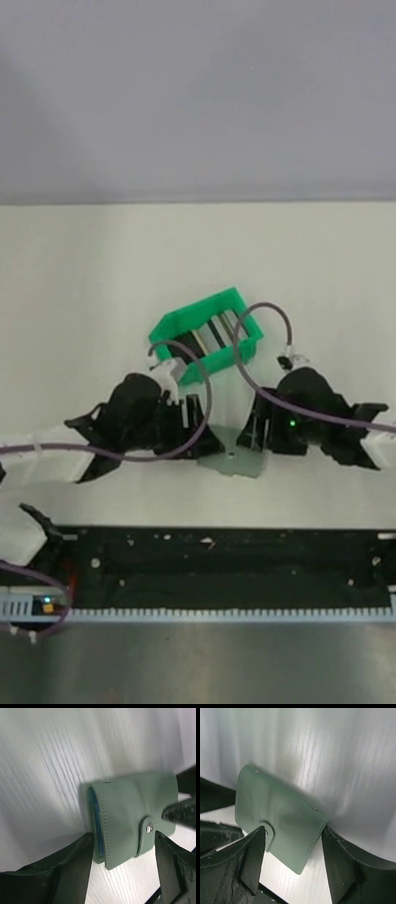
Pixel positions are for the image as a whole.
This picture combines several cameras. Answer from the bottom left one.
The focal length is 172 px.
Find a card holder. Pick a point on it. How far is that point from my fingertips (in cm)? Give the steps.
Where the fingertips would meet: pixel (123, 835), depth: about 14.9 cm
Card holder: pixel (129, 805), depth: about 15.3 cm
Ahead = object depth - fingertip depth = 15.3 - 14.9 = 0.4 cm
Right of the fingertips: about 0.5 cm
Down from the fingertips: about -2.7 cm
Total distance = sqrt(ahead^2 + right^2 + down^2) = sqrt(0.4^2 + 0.5^2 + (-2.7)^2) = 2.8 cm
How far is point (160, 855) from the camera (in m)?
0.118
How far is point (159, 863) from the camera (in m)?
0.122
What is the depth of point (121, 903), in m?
0.196
